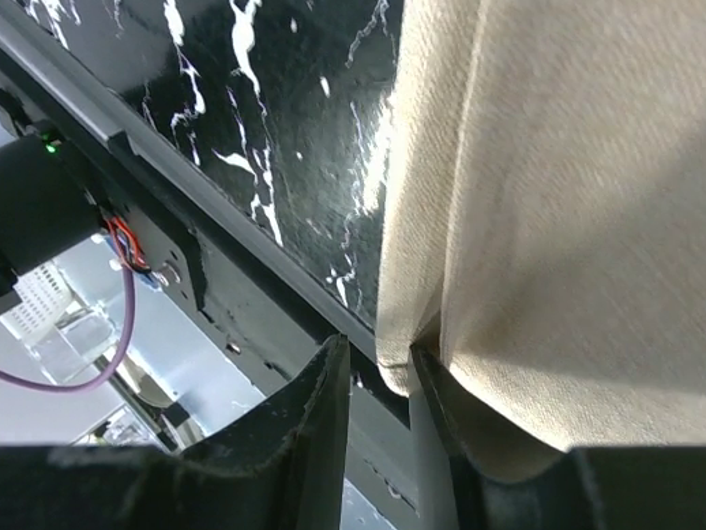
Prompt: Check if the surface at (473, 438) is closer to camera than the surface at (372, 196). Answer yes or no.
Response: yes

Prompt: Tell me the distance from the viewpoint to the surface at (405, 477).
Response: about 9.7 inches

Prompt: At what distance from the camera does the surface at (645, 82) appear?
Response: about 3.2 inches

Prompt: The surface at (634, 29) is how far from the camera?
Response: about 3.1 inches

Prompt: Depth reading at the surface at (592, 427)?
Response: about 5.0 inches

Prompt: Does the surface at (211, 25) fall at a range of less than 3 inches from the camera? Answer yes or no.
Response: no

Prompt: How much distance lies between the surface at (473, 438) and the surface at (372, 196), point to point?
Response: about 3.1 inches

